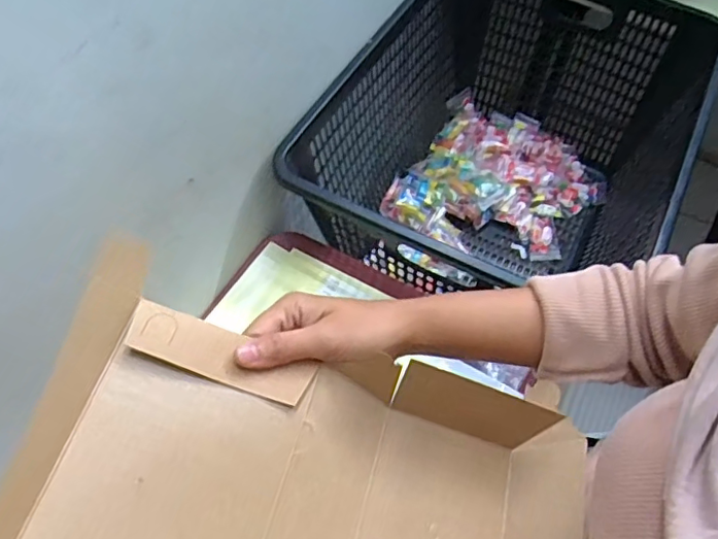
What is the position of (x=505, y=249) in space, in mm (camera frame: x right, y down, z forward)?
(250, -34, 986)

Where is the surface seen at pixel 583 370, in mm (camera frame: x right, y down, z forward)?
(152, 68, 389)

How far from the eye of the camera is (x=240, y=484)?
332mm

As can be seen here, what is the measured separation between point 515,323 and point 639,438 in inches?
4.77

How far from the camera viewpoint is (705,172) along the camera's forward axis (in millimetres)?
1581

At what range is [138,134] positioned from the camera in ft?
1.617

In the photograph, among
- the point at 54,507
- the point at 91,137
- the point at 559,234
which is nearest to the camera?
the point at 54,507

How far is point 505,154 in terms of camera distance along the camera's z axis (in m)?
1.042

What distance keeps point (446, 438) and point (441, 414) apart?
19 millimetres

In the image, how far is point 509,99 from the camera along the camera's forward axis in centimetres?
107.8

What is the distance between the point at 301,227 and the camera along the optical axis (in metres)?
0.766

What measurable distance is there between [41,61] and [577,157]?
909 mm

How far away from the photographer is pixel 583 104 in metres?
1.027

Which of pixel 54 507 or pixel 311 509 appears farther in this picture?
pixel 311 509

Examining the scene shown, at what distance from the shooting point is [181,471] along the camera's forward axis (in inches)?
12.88

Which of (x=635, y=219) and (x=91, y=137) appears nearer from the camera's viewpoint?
(x=91, y=137)

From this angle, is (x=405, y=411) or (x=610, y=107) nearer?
(x=405, y=411)

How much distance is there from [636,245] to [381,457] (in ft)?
2.612

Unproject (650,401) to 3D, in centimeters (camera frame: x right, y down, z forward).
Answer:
(14.9, 6.7, 29.0)

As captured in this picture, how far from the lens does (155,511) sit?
31.8cm

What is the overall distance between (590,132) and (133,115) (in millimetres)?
838

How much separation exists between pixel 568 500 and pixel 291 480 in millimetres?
173

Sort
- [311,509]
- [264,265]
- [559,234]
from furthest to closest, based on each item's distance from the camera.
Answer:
[559,234], [264,265], [311,509]
